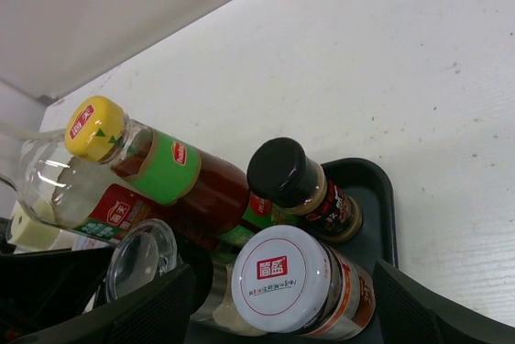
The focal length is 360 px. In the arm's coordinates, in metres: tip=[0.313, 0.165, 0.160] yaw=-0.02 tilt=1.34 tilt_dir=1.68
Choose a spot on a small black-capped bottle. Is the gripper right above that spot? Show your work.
Small black-capped bottle: at (284, 176)
Going straight down, the gripper lands at: (390, 319)
Gap right in the picture ≈ -0.019 m
Gap up in the picture ≈ 0.070 m
Picture right, in the arm's axes = (cos(yaw), sin(yaw)) = (cos(-0.02), sin(-0.02)) = (1.000, -0.020)
Picture up, in the arm's axes = (-sin(yaw), cos(yaw)) = (0.020, 1.000)
Move = gap right × picture right + gap up × picture up = -0.019 × (1.000, -0.020) + 0.070 × (0.020, 1.000) = (-0.018, 0.070) m
New position = tip + move = (0.313, 0.165) + (-0.018, 0.070) = (0.295, 0.235) m
Distance to move = √((-0.018)² + 0.070²) = 0.072 m
Lined up (within 0.02 m)? 0.072 ≥ 0.02, so no
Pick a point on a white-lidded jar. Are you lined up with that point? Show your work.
White-lidded jar: at (294, 284)
Going straight down, the gripper lands at: (390, 319)
Gap right in the picture ≈ -0.021 m
Gap up in the picture ≈ 0.008 m
Picture right, in the arm's axes = (cos(yaw), sin(yaw)) = (cos(-0.02), sin(-0.02)) = (1.000, -0.020)
Picture up, in the arm's axes = (-sin(yaw), cos(yaw)) = (0.020, 1.000)
Move = gap right × picture right + gap up × picture up = -0.021 × (1.000, -0.020) + 0.008 × (0.020, 1.000) = (-0.021, 0.008) m
New position = tip + move = (0.313, 0.165) + (-0.021, 0.008) = (0.292, 0.173) m
Distance to move = √((-0.021)² + 0.008²) = 0.022 m
Lined up (within 0.02 m)? 0.022 ≥ 0.02, so no
